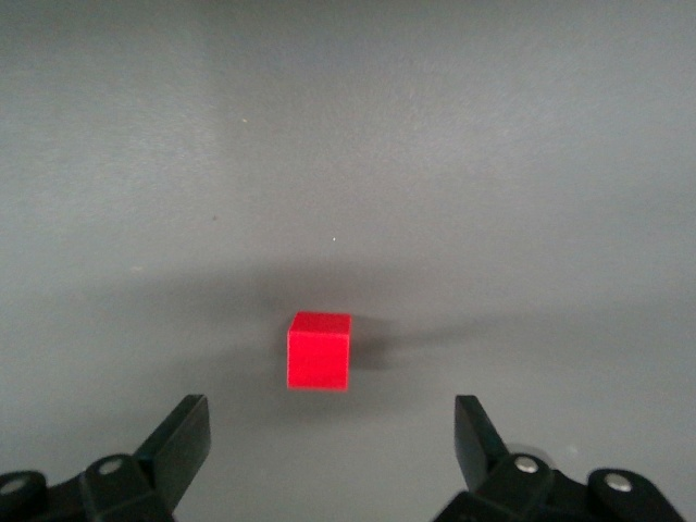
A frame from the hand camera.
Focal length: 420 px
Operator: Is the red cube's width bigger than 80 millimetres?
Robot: no
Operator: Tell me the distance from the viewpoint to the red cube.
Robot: 236 millimetres
